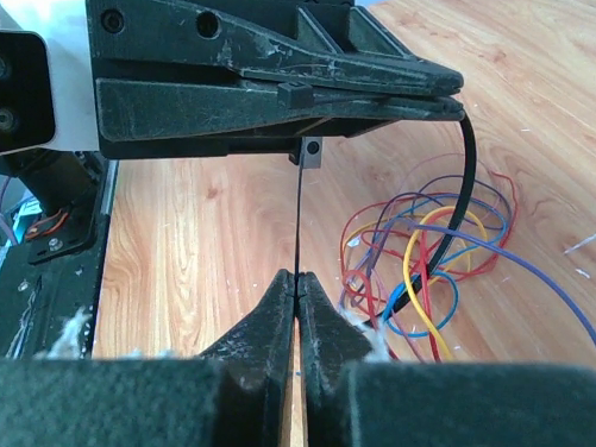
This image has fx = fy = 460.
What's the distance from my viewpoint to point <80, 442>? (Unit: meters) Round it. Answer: 0.03 m.
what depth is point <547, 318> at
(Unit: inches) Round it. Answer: 11 in.
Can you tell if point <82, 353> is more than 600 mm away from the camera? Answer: No.
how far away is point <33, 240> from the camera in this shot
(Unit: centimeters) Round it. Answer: 50 cm.
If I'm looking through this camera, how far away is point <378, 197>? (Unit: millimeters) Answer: 403 mm.
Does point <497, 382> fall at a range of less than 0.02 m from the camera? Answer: No.
